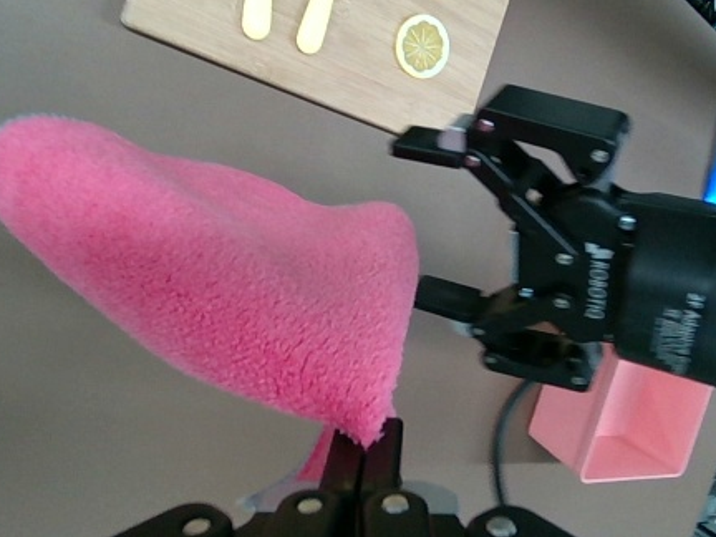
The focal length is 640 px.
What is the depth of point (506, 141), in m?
0.265
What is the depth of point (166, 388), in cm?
54.9
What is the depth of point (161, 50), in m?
0.485
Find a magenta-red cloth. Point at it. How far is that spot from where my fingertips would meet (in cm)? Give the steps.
Where the fingertips would meet: at (367, 455), depth ≈ 16.4 cm
Magenta-red cloth: at (272, 295), depth ≈ 15.3 cm
Forward = object depth − fingertip depth = 15.3 − 16.4 = -1.1 cm
Right of the fingertips ≈ -2.2 cm
Down from the fingertips ≈ -4.2 cm
Distance = √(forward² + right² + down²) = √((-1.1)² + (-2.2)² + (-4.2)²) = 4.9 cm
